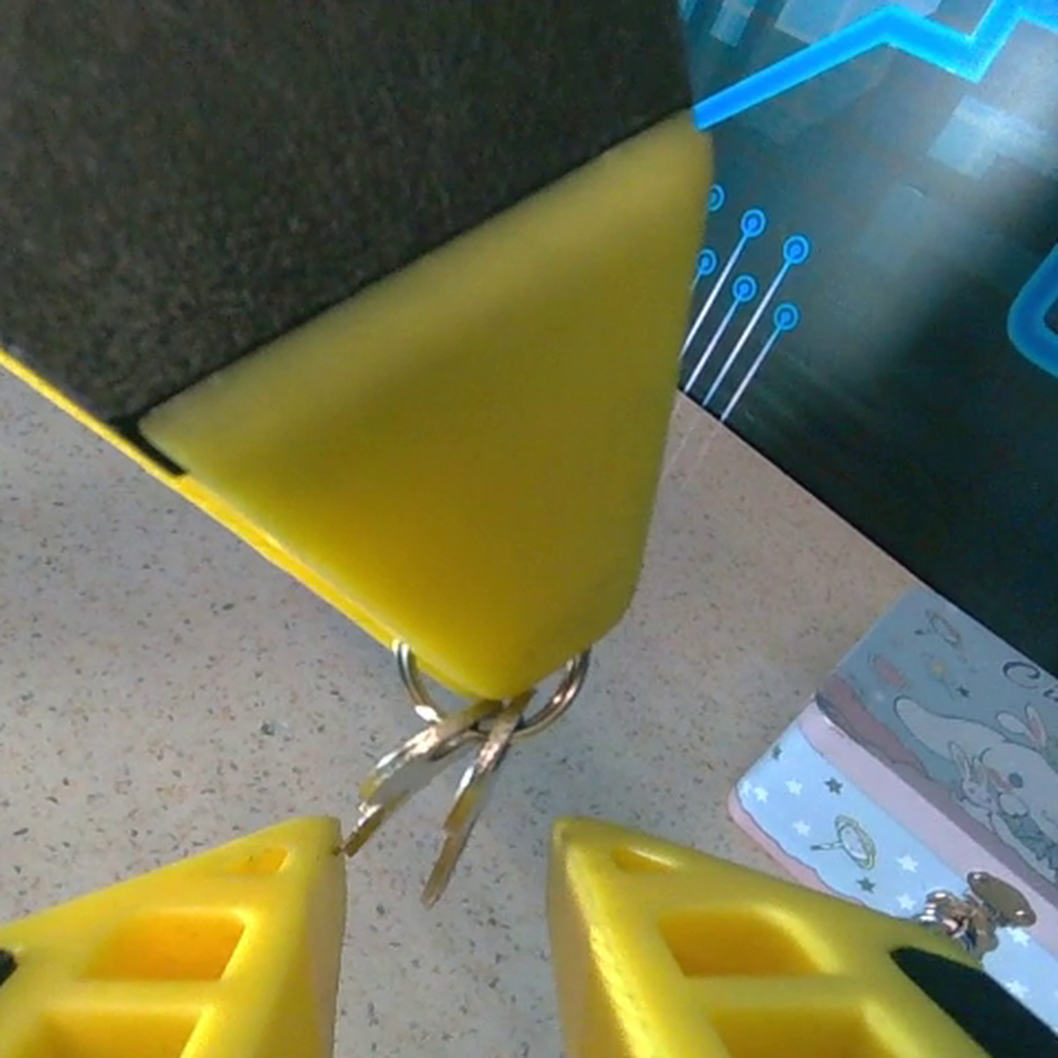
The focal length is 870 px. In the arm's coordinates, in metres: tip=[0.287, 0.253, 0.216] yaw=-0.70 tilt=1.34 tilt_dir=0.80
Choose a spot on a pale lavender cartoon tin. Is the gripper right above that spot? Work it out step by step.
Pale lavender cartoon tin: pixel (959, 795)
Spot straight below the gripper: (445, 859)
Offset right in the image ≈ 0.222 m
Offset up in the image ≈ 0.120 m
Image right, in the arm's axes = (cos(yaw), sin(yaw)) = (cos(-0.70), sin(-0.70)) = (0.765, -0.644)
Image up, in the arm's axes = (-sin(yaw), cos(yaw)) = (0.644, 0.765)
Move = offset right · image right + offset up · image up = 0.222 · (0.765, -0.644) + 0.120 · (0.644, 0.765) = (0.247, -0.051) m
New position = tip + move = (0.287, 0.253) + (0.247, -0.051) = (0.534, 0.202) m
Length of the move = √(0.247² + (-0.051)²) = 0.252 m
Lined up (within 0.02 m)? 0.252 ≥ 0.02, so no
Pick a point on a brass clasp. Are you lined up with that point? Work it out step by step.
Brass clasp: pixel (972, 901)
Spot straight below the gripper: (445, 859)
Offset right in the image ≈ 0.233 m
Offset up in the image ≈ 0.096 m (measured in the arm's xy plane; from this camera angle, the point appears below the landing spot)
Image right, in the arm's axes = (cos(yaw), sin(yaw)) = (cos(-0.70), sin(-0.70)) = (0.765, -0.644)
Image up, in the arm's axes = (-sin(yaw), cos(yaw)) = (0.644, 0.765)
Move = offset right · image right + offset up · image up = 0.233 · (0.765, -0.644) + 0.096 · (0.644, 0.765) = (0.240, -0.077) m
New position = tip + move = (0.287, 0.253) + (0.240, -0.077) = (0.527, 0.176) m
Length of the move = √(0.240² + (-0.077)²) = 0.252 m
Lined up (within 0.02 m)? 0.252 ≥ 0.02, so no
